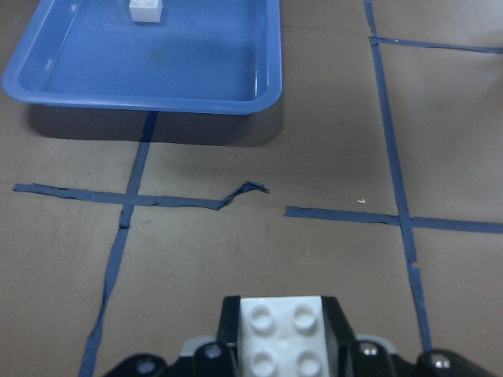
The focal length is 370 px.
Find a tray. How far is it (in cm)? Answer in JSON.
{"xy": [210, 58], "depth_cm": 41.1}
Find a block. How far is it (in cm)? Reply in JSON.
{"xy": [281, 329], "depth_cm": 14.1}
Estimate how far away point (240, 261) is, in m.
0.294
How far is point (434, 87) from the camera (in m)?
0.403
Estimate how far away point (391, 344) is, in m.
0.266
